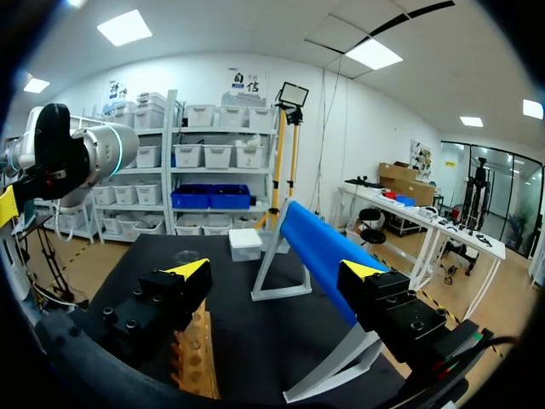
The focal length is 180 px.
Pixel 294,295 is 0.0 cm above the work surface.
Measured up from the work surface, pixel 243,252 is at 3.2 cm.
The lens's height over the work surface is 36.2 cm.
